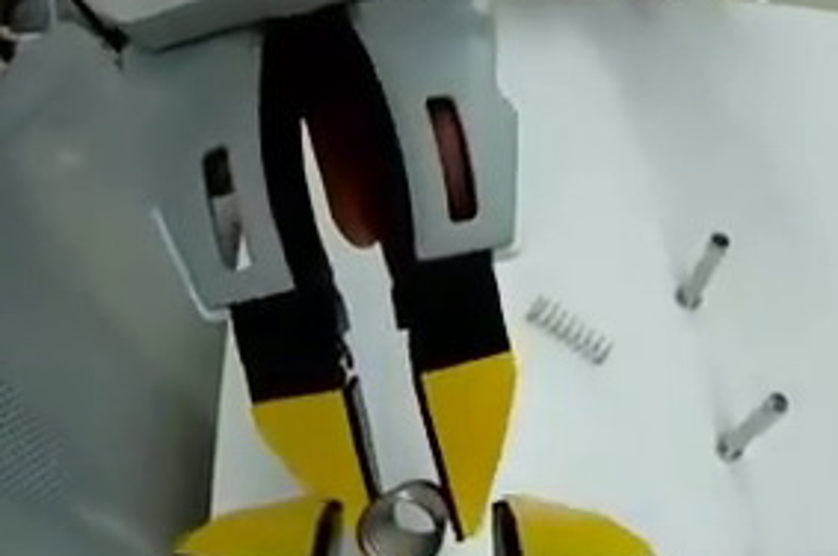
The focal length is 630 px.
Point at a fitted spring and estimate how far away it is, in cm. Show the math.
Position in the image: (546, 314)
Endpoints: (532, 305), (609, 355)
Size in pixels = sqrt((609 - 532)^2 + (355 - 305)^2) = 92 px
True size ≈ 5.1 cm
Depth = focal length * true size / size in pixels = 630 * 5.1 / 92 = 34.9 cm
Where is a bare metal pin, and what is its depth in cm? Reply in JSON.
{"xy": [729, 448], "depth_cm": 27.5}
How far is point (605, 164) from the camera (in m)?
0.414
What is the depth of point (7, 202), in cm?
25.1
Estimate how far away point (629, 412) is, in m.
0.300
